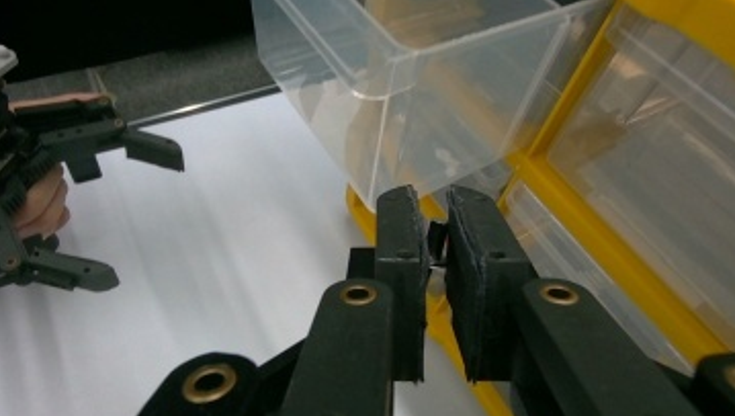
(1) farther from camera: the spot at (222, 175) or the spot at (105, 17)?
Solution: It would be the spot at (105, 17).
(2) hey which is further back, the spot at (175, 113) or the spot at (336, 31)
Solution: The spot at (175, 113) is more distant.
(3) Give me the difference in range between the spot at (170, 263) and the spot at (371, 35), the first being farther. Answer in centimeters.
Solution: Roughly 27.2 centimetres.
